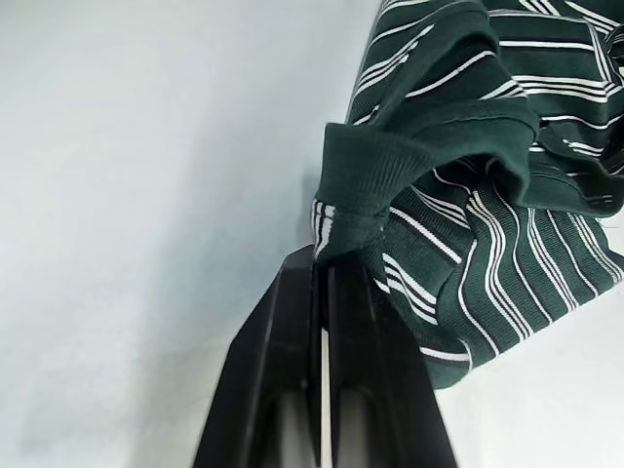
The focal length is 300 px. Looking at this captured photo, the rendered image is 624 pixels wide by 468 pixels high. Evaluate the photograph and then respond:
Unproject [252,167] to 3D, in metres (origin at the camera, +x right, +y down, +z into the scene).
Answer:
(-0.029, -0.038, 0.139)

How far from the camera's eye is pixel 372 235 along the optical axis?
79mm

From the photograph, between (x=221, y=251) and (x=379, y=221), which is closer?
(x=379, y=221)

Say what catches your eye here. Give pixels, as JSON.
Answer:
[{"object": "ribbed green band", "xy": [375, 166]}]

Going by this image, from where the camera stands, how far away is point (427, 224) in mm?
118

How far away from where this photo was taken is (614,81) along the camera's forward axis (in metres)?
0.162

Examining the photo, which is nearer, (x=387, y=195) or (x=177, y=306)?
(x=387, y=195)

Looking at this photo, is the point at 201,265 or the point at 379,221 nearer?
the point at 379,221

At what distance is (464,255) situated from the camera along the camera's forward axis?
0.394ft

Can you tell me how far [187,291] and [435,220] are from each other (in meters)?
0.105

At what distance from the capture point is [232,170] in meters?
0.137

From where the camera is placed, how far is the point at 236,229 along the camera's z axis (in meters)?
0.131

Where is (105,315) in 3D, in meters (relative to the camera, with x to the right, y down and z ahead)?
(-0.080, 0.026, 0.114)

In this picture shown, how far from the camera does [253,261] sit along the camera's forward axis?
0.128 metres

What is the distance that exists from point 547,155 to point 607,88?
0.178ft

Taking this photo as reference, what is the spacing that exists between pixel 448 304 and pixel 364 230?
63 millimetres

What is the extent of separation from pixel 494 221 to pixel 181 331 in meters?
0.138

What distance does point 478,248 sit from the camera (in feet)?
0.402
